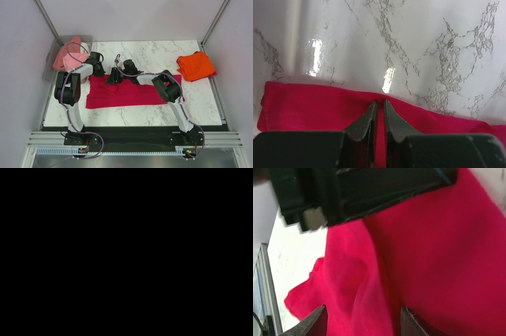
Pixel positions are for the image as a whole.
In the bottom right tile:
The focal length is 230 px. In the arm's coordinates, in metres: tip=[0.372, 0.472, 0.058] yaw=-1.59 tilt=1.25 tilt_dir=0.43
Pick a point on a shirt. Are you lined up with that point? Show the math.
Shirt: pixel (463, 267)
Spot straight below the gripper: (385, 312)
Error right in the image ~ 0.052 m
Error up in the image ~ 0.024 m
Image right, in the arm's axes = (cos(yaw), sin(yaw)) = (cos(-1.59), sin(-1.59)) = (-0.019, -1.000)
Image up, in the arm's axes = (-sin(yaw), cos(yaw)) = (1.000, -0.019)
Move = error right * image right + error up * image up = 0.052 * (-0.019, -1.000) + 0.024 * (1.000, -0.019) = (0.023, -0.052) m
Goal = tip + move = (0.372, 0.472) + (0.023, -0.052) = (0.395, 0.420) m
Length of the move = sqrt(0.023**2 + (-0.052)**2) = 0.057 m
Lined up (within 0.02 m)? 0.057 >= 0.02, so no
